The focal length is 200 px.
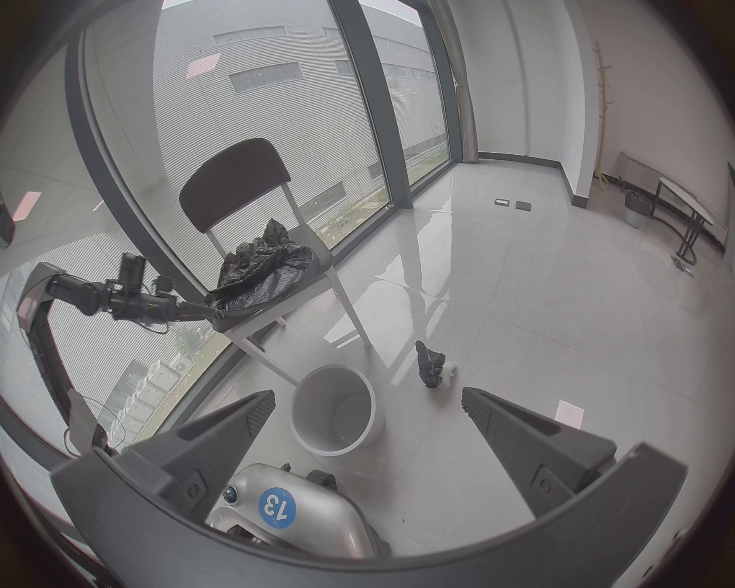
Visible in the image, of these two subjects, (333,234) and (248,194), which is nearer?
(248,194)

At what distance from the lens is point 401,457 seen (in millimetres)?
491

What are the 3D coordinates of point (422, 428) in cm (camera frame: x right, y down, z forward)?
(17.3, 41.6, 53.4)

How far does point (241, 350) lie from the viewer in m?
0.904

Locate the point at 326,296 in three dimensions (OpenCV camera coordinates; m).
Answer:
(-0.217, 0.006, 1.074)

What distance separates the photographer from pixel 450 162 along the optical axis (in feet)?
6.718

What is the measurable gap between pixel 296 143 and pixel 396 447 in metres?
1.370

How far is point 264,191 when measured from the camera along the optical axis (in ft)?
2.007

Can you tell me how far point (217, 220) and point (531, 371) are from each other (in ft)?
4.002

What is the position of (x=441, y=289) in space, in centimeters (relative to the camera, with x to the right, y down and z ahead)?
(34.7, -2.7, 88.3)

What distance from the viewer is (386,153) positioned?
1.247 metres

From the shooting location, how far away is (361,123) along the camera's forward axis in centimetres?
107.0

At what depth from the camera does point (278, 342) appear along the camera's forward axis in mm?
941

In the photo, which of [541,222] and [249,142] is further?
[541,222]

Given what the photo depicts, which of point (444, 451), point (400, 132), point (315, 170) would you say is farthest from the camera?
point (400, 132)

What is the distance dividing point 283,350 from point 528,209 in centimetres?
181.5

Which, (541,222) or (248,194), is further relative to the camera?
(541,222)

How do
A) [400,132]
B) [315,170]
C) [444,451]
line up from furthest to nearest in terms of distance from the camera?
[400,132]
[315,170]
[444,451]

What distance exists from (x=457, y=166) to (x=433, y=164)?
0.464 meters

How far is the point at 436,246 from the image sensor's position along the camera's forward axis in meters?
1.103

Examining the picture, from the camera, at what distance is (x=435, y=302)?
0.842m

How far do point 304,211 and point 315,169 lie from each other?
0.247 metres

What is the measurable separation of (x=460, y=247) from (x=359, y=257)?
60.8cm
